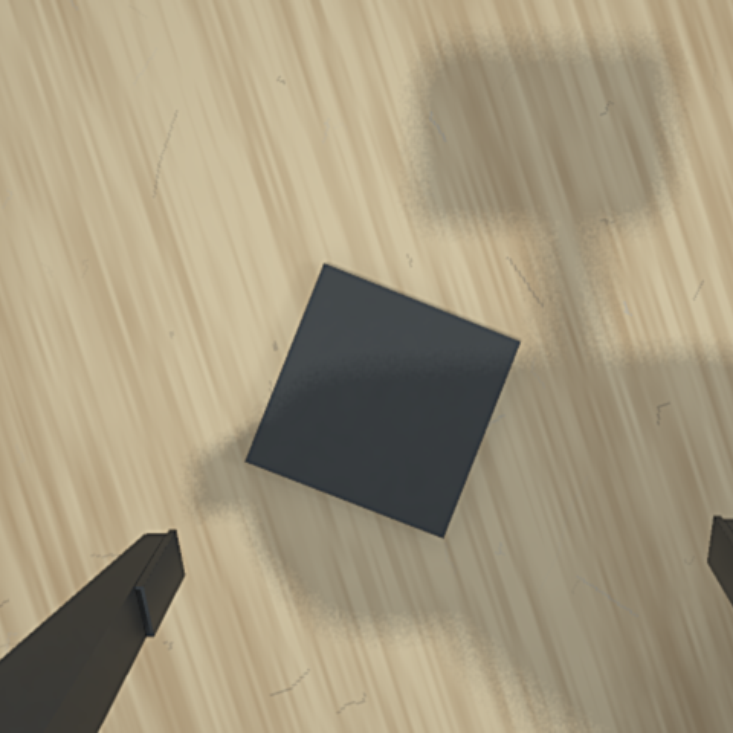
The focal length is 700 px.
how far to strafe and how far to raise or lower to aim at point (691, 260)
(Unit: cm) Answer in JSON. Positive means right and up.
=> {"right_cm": 6.9, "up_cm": 3.5}
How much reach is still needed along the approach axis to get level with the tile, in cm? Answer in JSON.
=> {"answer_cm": 6.1}
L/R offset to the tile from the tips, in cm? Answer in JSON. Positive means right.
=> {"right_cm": -1.5}
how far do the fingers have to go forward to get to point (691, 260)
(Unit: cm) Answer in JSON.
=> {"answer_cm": 8.1}
